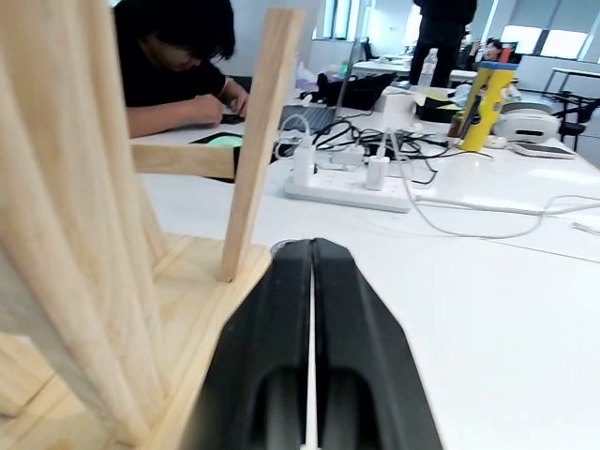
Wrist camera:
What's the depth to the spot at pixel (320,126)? about 34.6 inches
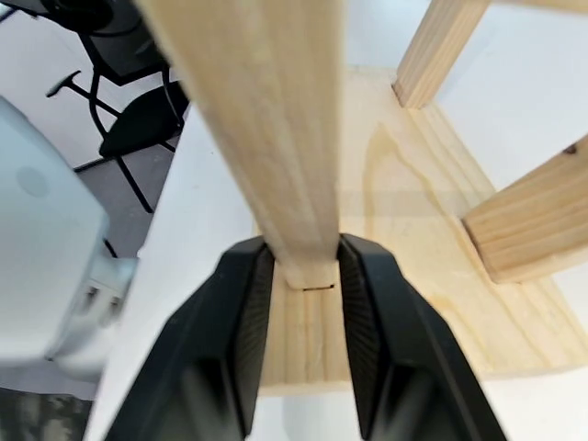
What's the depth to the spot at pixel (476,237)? about 5.8 inches
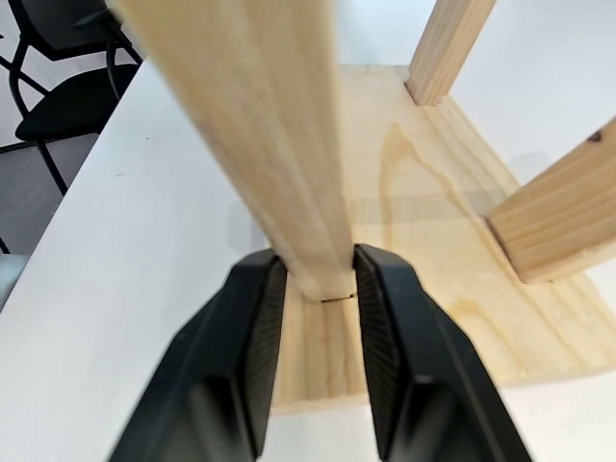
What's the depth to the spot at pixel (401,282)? about 2.7 inches
